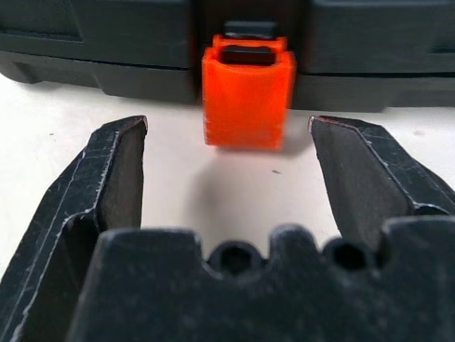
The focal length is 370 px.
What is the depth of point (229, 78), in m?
0.106
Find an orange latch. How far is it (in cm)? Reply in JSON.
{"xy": [248, 74], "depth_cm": 10.3}
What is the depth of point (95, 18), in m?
0.110
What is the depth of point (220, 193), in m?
0.129
